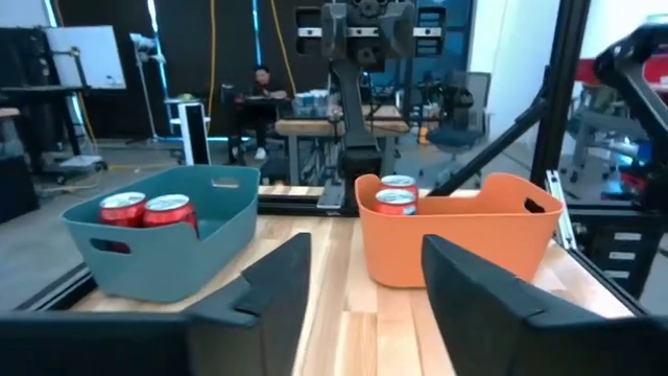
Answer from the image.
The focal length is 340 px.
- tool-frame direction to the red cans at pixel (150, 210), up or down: Down
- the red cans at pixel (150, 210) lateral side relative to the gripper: Left
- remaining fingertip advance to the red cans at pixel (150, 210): 12.7 in
